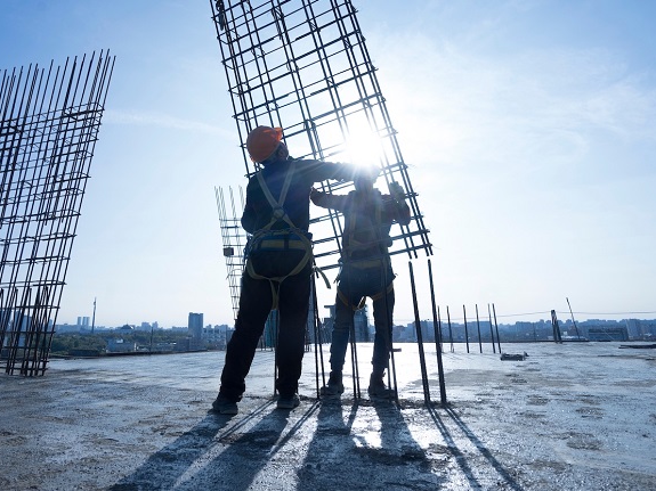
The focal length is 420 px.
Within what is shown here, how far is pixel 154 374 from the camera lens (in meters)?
6.01

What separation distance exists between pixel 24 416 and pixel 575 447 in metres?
3.30

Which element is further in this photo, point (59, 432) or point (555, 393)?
point (555, 393)

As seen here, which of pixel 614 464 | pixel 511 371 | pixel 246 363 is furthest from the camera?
pixel 511 371

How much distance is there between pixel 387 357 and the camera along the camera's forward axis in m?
4.05

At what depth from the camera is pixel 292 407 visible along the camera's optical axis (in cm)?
324

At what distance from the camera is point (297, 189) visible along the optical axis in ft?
11.8

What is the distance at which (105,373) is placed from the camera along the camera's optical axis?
611 cm

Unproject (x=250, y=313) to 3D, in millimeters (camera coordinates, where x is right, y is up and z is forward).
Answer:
(-653, -557, 3371)

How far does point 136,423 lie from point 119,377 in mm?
3442

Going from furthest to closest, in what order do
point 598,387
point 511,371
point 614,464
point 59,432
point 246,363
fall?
point 511,371, point 598,387, point 246,363, point 59,432, point 614,464

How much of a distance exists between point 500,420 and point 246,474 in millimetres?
1729

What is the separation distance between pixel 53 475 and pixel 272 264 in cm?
205

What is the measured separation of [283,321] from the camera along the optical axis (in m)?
3.44

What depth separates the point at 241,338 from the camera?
130 inches

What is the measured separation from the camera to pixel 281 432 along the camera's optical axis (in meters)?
2.40

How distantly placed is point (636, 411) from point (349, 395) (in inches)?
81.8

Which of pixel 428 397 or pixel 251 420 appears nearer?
pixel 251 420

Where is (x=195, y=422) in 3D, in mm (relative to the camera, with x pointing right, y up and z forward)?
(-867, -1142, 2615)

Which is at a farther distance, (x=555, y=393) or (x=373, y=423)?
(x=555, y=393)

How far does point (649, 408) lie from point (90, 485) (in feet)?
11.0

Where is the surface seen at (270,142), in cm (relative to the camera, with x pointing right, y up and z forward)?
(-53, 91, 367)

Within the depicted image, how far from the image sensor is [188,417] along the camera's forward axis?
2760 mm
